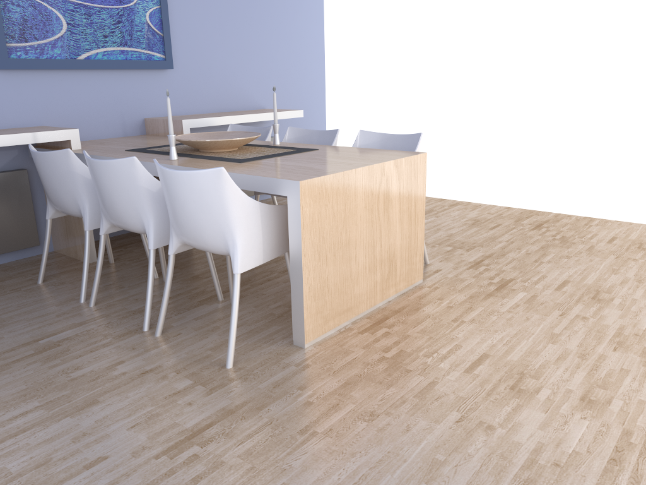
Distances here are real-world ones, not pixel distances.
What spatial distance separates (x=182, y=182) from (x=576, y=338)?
1781 mm

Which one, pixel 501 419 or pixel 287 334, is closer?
pixel 501 419

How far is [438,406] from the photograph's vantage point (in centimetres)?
194

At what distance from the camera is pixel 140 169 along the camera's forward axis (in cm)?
246

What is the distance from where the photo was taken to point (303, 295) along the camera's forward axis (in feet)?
7.57

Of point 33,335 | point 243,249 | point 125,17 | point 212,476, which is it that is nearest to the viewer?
point 212,476

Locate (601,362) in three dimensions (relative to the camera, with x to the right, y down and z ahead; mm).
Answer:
(1100, 475, 2210)

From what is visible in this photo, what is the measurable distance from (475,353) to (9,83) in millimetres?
3164

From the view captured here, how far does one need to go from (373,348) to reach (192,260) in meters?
1.64

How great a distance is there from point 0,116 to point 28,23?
23.3 inches

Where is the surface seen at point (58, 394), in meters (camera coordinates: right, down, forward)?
(-0.98, 0.56, 2.07)

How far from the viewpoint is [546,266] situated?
10.9 ft

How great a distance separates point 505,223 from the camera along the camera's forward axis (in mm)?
4313

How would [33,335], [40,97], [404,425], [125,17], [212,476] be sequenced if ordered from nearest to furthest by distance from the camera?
[212,476], [404,425], [33,335], [40,97], [125,17]

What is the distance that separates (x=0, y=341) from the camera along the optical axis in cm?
251

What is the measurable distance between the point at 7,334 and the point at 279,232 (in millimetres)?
1367

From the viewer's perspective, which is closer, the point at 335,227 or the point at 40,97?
the point at 335,227

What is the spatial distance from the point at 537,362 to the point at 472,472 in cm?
76

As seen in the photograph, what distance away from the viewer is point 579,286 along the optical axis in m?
3.00

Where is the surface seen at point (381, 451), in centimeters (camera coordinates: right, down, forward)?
(18, 64, 171)

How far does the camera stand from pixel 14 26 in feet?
11.1

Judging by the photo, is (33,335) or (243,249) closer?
(243,249)

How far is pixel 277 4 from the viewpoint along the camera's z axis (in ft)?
16.7
